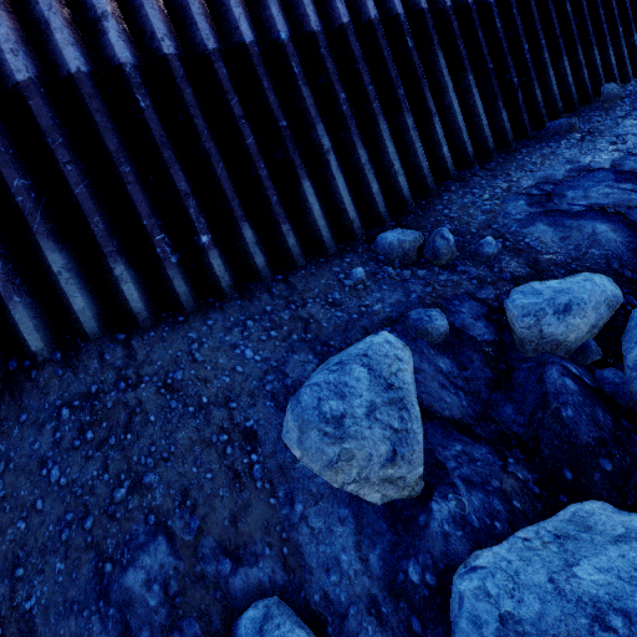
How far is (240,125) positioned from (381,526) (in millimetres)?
4507

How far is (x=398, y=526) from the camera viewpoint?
2.82m

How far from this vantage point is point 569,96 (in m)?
7.48

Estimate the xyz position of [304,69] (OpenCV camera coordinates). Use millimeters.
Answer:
(-193, -3313, 5231)

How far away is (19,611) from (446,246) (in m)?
5.01

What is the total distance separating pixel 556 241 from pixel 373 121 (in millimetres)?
2944

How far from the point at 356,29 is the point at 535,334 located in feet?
16.3

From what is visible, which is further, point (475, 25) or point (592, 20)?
point (592, 20)

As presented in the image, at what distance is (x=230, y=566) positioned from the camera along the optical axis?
2839 millimetres

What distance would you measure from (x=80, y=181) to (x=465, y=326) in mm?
4237

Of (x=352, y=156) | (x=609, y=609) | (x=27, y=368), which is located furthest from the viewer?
(x=352, y=156)

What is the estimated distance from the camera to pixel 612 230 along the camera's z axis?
4226 mm

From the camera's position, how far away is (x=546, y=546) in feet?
6.82

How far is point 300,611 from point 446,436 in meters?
1.67

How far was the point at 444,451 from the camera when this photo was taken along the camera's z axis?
10.6ft

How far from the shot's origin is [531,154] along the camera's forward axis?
638 cm

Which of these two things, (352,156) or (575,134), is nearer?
(352,156)

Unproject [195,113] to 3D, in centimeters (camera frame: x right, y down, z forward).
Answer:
(-142, -237, 455)

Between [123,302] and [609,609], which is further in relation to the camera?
[123,302]

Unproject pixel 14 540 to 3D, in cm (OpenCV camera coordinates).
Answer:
(-239, 174, 312)

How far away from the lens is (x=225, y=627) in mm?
2636

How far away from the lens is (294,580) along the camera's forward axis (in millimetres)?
2755

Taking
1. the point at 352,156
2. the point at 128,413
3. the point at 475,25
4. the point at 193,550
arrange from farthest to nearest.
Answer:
the point at 475,25, the point at 352,156, the point at 128,413, the point at 193,550
